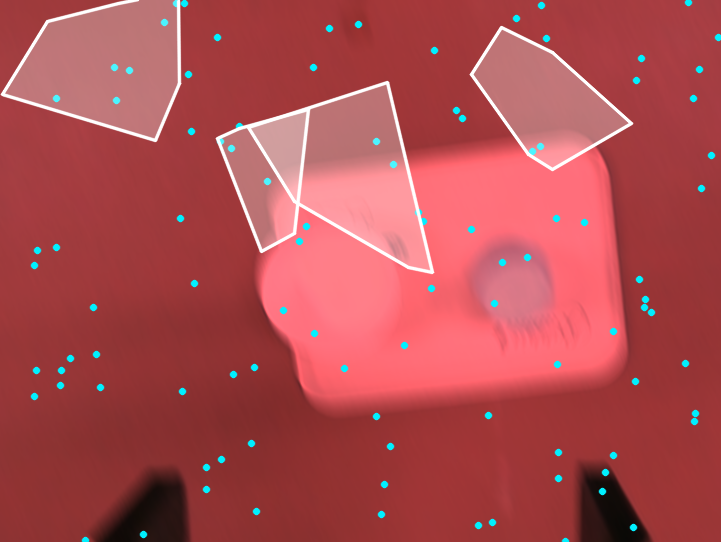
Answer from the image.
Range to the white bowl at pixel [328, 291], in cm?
Around 61.1 cm.
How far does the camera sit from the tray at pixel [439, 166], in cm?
Around 59.3 cm.
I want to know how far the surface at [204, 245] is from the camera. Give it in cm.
Around 63.9 cm.
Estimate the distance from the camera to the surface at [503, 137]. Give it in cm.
Around 58.1 cm.
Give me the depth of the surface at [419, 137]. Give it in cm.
Around 59.2 cm.
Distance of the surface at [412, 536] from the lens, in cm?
Around 65.8 cm.
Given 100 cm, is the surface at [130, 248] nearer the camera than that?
Yes.
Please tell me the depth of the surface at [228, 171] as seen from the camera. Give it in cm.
Around 62.3 cm.
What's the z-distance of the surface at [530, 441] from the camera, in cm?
Around 62.5 cm.
